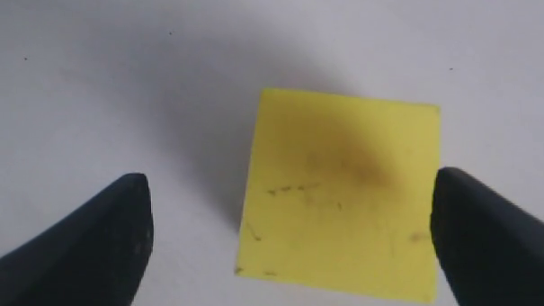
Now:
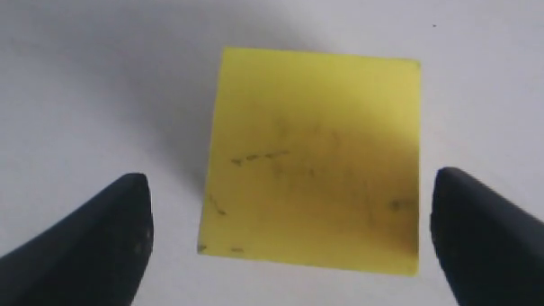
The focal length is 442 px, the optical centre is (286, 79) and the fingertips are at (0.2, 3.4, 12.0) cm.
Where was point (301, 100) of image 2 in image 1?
[331, 138]
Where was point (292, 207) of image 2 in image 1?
[321, 236]
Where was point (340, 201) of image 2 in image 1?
[364, 232]
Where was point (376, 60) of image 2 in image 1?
[399, 105]
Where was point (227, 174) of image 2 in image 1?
[262, 203]
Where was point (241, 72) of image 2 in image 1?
[277, 112]
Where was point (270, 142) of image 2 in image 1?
[302, 175]
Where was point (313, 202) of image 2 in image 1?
[340, 232]
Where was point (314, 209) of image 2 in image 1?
[340, 238]
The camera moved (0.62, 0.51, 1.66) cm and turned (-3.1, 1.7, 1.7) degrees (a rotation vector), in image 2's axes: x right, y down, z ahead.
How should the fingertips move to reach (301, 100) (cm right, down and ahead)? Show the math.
In image 1: (331, 138)
Lens distortion: small
Corrected for the turn = (331, 138) rotated by (3.1, -1.7, -1.7) degrees = (319, 113)
Parallax in x = 319 - 301 = 18 px
Pixels from centre = 319 - 286 = 33 px
Depth = (focal length · move right - pixels from centre · move ahead) / parallax = (442 · 0.62 - 33 · 1.66) / 18 = (274.04 - 54.78) / 18 = 219.26 / 18 = 12.2 cm
Right of the camera = (x - centre x) · depth / focal length = (301 - 286) · 12.2 / 442 = 0.4 cm
Down from the camera = (y - centre y) · depth / focal length = (100 - 79) · 12.2 / 442 = 0.6 cm
From the fingertips = (right, down, depth) - fingertips = (0.4, 0.6, 12.2) - (0.2, 3.4, 12.0) = (0.2, -2.8, 0.2) cm
If I closed now, would that point be between the fingertips? no
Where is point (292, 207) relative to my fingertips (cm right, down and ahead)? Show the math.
In image 1: (321, 236)
Lens distortion: small
Corrected for the turn = (321, 236) rotated by (3.1, -1.7, -1.7) degrees = (312, 208)
Parallax in x = 312 - 292 = 20 px
Pixels from centre = 312 - 286 = 26 px
Depth = (focal length · move right - pixels from centre · move ahead) / parallax = (442 · 0.62 - 26 · 1.66) / 20 = (274.04 - 43.16) / 20 = 230.88 / 20 = 11.5 cm
Right of the camera = (x - centre x) · depth / focal length = (292 - 286) · 11.5 / 442 = 0.2 cm
Down from the camera = (y - centre y) · depth / focal length = (207 - 79) · 11.5 / 442 = 3.3 cm
From the fingertips = (right, down, depth) - fingertips = (0.2, 3.3, 11.5) - (0.2, 3.4, 12.0) = (0.0, -0.1, -0.5) cm
If I closed now, would that point be between the fingertips? yes
